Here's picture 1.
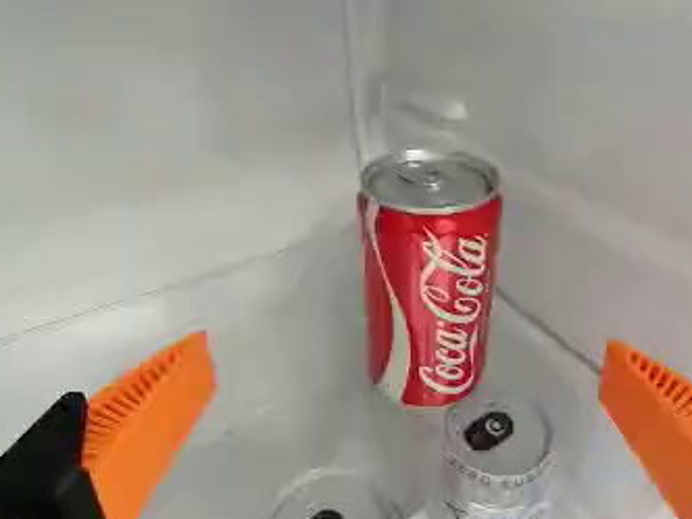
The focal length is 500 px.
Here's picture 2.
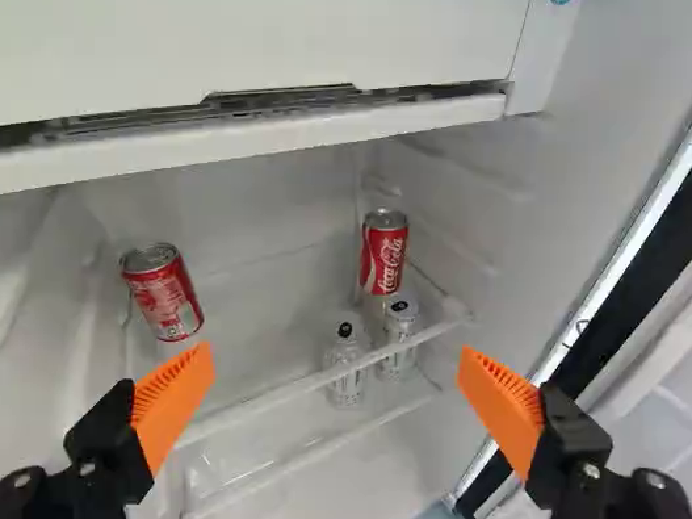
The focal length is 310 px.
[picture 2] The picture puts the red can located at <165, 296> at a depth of 32.1 centimeters.
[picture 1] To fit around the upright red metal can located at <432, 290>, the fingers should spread 5.4 centimeters.
